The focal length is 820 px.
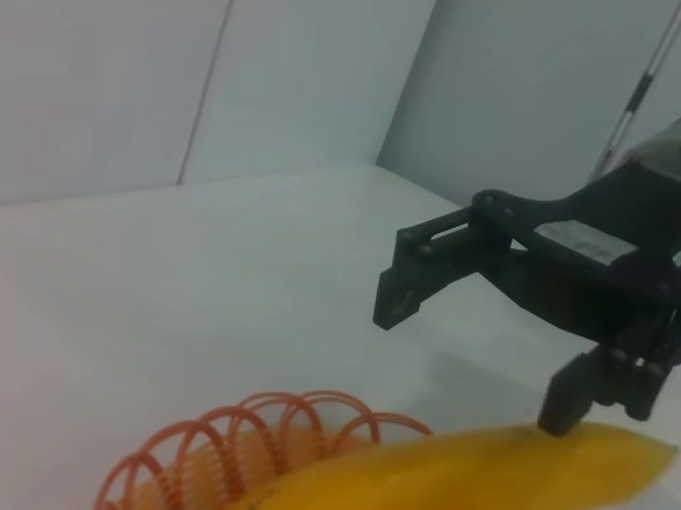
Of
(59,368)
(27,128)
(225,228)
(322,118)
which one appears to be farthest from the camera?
(322,118)

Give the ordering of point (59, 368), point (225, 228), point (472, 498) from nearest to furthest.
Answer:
point (472, 498), point (59, 368), point (225, 228)

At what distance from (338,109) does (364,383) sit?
434mm

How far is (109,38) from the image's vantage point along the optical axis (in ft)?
1.788

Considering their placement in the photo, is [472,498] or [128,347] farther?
[128,347]

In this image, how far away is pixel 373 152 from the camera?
1.004m

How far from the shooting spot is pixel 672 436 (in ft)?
1.905

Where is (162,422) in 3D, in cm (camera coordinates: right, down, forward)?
(-8.5, 8.0, 39.7)

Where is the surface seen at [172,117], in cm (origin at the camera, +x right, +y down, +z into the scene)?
(-12.9, -10.6, 64.0)

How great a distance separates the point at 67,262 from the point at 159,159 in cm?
16.6

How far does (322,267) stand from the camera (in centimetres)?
64.3

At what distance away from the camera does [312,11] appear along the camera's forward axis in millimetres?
732

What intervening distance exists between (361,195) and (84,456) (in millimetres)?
545

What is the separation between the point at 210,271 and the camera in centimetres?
56.8

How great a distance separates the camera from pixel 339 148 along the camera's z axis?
2.997 ft

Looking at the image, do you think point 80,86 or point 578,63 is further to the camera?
point 578,63

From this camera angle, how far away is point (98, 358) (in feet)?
1.407

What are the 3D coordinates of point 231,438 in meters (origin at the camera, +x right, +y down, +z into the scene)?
(-0.044, 0.073, 0.331)

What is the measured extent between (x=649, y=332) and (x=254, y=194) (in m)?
0.514

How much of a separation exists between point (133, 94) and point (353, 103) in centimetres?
34.2

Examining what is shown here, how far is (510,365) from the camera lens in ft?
1.957

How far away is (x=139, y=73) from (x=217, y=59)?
82 mm

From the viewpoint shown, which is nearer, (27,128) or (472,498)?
(472,498)
